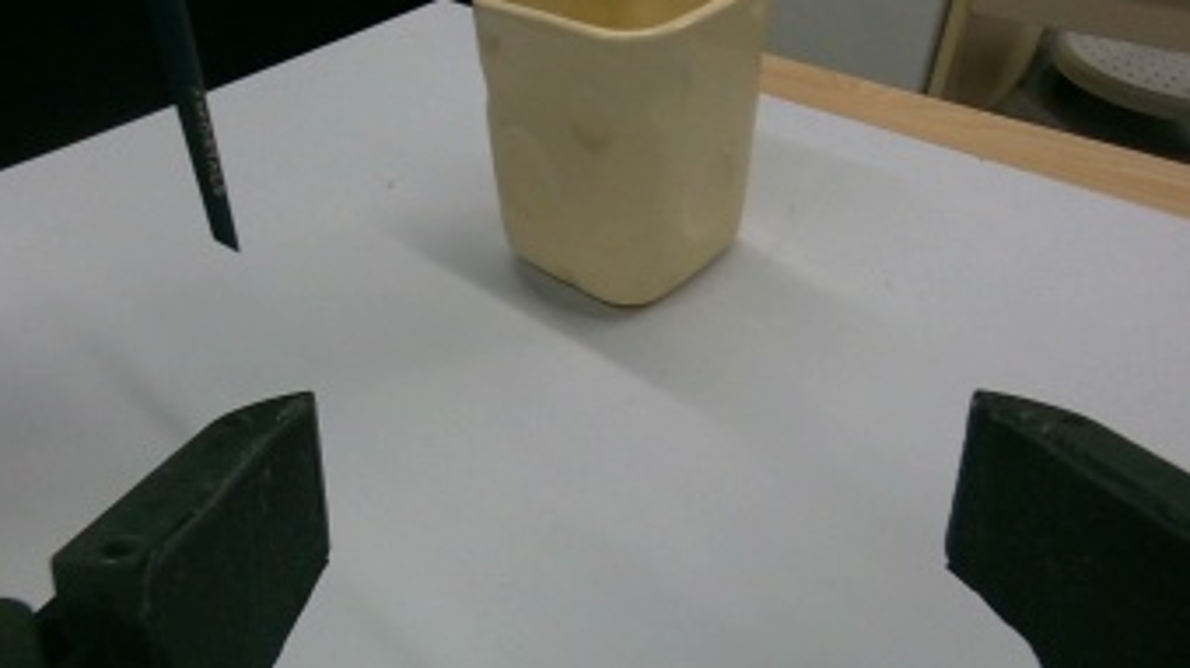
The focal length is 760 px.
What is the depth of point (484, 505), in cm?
23.7
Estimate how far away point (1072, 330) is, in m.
0.28
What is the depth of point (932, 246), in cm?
32.2
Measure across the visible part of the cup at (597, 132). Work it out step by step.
Physical size ≈ 9.4 cm
Endpoints: (491, 132), (750, 132)
Size in pixels = 750 − 491 = 259 px
